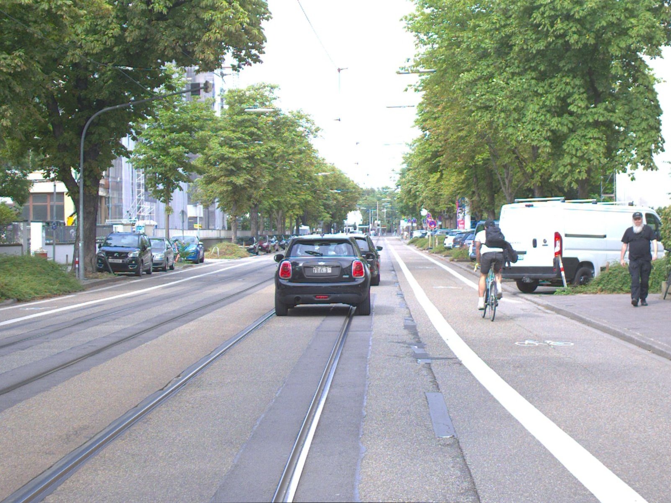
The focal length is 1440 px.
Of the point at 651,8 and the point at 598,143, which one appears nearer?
the point at 598,143

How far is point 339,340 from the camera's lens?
19773 millimetres

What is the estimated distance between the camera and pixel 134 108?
4882 cm

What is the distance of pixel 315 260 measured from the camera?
24526 mm

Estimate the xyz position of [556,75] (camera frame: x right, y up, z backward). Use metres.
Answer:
(7.12, 5.63, -46.28)

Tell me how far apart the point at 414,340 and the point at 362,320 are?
4.54 meters

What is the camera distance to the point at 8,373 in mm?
15634

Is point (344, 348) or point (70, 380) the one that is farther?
point (344, 348)

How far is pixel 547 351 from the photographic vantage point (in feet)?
60.9

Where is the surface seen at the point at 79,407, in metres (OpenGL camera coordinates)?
(-2.23, -1.35, -12.52)

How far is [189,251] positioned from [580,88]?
94.1 ft

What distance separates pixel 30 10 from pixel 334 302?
50.1 ft

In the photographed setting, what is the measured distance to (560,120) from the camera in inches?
1736

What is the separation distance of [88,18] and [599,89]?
20.7 metres

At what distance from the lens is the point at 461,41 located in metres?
61.4

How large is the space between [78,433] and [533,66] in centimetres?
3659

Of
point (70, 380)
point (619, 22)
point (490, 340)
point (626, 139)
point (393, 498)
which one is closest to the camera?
point (393, 498)

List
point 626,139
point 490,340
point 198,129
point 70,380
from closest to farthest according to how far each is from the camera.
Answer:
point 70,380
point 490,340
point 626,139
point 198,129

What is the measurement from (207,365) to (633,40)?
1180 inches

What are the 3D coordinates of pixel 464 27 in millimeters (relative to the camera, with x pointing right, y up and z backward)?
(5266, 9118, -58930)

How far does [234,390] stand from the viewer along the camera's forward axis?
13.8 m

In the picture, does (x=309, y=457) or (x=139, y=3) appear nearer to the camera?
(x=309, y=457)

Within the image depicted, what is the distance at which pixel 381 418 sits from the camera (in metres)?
11.6
